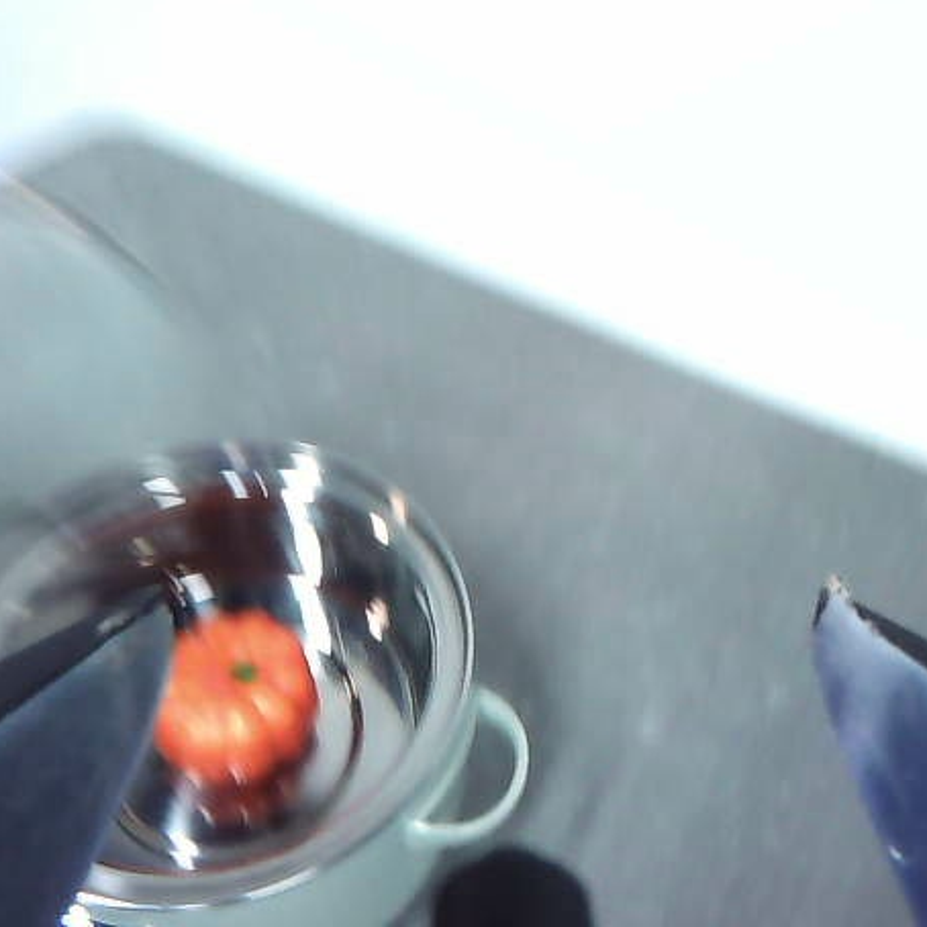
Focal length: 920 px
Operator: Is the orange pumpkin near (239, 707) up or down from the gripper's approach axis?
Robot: down
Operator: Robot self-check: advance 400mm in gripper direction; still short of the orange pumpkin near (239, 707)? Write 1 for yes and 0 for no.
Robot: 0
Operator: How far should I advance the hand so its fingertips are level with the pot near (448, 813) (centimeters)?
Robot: 20.5cm
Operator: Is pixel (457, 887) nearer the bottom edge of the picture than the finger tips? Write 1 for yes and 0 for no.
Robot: 1
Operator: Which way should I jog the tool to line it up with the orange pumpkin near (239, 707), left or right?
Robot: left
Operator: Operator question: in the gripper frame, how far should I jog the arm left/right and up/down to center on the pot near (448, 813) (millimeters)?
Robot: left: 21mm / down: 233mm
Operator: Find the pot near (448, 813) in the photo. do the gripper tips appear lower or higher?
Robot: higher
